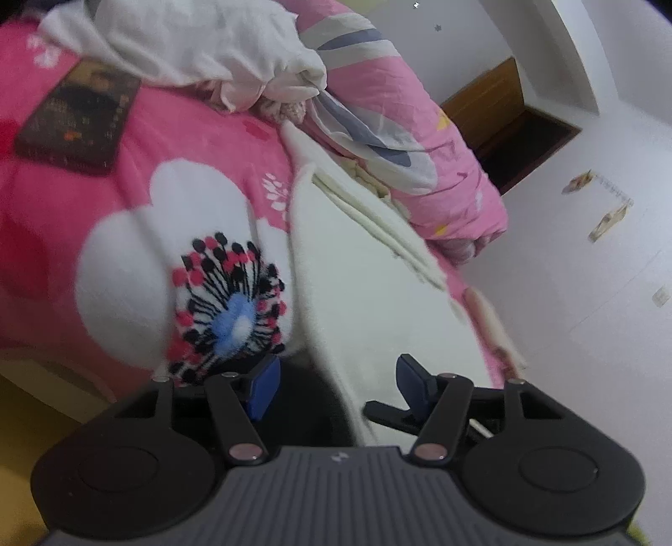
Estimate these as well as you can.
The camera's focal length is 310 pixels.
The distance between the lens and the crumpled white garment at x=202, y=51 is 267 mm.
The pink flowered bed cover at x=105, y=219 appears at a camera distance of 138 mm.
The segment joining the crumpled white garment at x=202, y=51 and the pink flowered bed cover at x=105, y=219 has a length of 276 mm.
The range from the camera to point x=422, y=175 is 659 mm.
